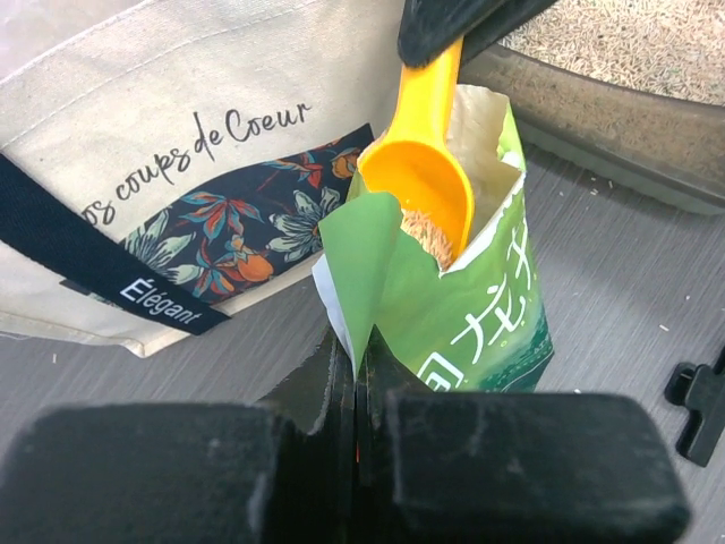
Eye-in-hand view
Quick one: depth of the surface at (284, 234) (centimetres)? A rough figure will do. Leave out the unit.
34

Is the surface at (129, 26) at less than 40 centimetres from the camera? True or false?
true

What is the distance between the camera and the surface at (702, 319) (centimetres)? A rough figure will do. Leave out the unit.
35

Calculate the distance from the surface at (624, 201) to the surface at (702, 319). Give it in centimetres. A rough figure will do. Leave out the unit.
11

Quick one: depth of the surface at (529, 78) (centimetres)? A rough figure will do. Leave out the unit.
34

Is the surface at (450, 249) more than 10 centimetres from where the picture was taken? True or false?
true

